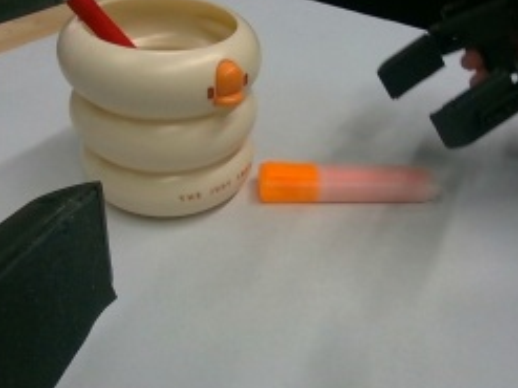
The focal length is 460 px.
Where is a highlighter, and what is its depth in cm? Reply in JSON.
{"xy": [347, 183], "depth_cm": 28.5}
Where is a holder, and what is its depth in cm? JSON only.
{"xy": [158, 105], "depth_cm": 21.0}
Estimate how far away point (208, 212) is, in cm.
27.0
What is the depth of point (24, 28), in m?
0.48
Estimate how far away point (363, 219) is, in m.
0.28
